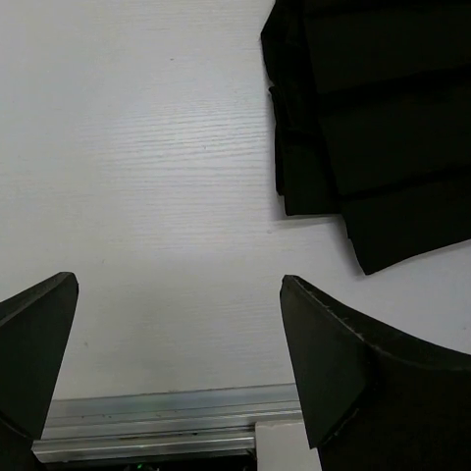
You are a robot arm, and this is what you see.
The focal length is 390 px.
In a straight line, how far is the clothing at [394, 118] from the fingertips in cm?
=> Around 27 cm to the clothing at [394, 118].
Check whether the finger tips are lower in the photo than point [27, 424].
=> No.
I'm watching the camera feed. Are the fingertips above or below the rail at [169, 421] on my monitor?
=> The fingertips appear above the rail at [169, 421] in the photo.
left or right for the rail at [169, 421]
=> Left!
